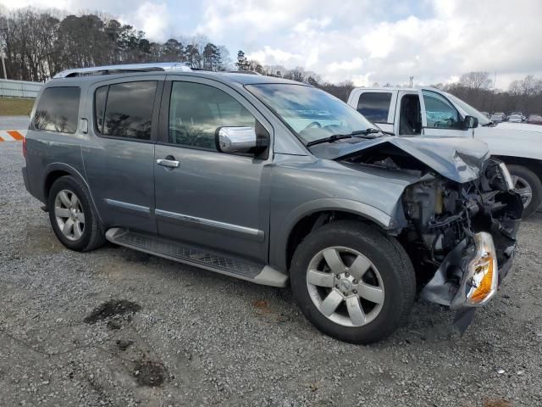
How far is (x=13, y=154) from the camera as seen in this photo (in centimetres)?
1062

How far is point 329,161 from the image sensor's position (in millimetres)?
2852

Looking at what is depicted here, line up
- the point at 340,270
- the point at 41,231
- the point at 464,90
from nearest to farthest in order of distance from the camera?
1. the point at 340,270
2. the point at 41,231
3. the point at 464,90

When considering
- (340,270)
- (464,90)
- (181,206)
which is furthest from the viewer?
(464,90)

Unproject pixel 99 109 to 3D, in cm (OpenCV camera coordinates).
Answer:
(-168, -91, 401)

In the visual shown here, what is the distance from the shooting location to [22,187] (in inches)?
285

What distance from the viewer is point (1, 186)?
722 cm

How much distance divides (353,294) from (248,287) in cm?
118

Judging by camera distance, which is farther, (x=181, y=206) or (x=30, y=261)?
(x=30, y=261)

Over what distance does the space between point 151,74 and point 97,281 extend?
6.30 ft

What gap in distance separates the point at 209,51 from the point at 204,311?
2013 inches

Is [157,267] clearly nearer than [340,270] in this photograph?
No

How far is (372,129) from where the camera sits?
151 inches

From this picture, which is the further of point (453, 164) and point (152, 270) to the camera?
point (152, 270)

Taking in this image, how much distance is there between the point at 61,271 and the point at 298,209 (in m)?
2.47

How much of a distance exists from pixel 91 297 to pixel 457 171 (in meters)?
2.95

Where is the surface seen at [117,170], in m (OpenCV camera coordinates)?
(-1.42, -0.30, 3.78)

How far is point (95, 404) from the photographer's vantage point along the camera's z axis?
2.20 meters

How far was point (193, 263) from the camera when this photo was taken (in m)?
3.39

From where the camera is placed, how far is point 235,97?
3.20 m

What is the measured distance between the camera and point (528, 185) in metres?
6.03

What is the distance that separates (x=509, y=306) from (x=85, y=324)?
3342mm

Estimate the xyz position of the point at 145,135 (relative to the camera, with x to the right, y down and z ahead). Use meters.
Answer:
(-1.11, -0.60, 3.64)
